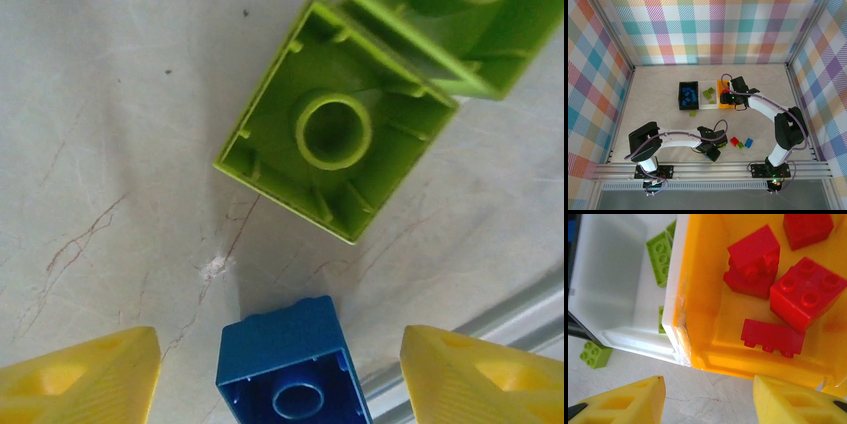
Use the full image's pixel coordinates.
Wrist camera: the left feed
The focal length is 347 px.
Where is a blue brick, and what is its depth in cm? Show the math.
Pixel: (284, 349)
Endpoints: (224, 398), (350, 356)
Apparent span = √((350 - 224)² + (398 - 356)²) = 133 px
Real span ≈ 3.2 cm
Depth = focal length · real span / apparent span = 347 · 3.2 / 133 = 8.3 cm
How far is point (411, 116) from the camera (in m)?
0.069
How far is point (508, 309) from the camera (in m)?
0.104
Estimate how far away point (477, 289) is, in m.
0.101
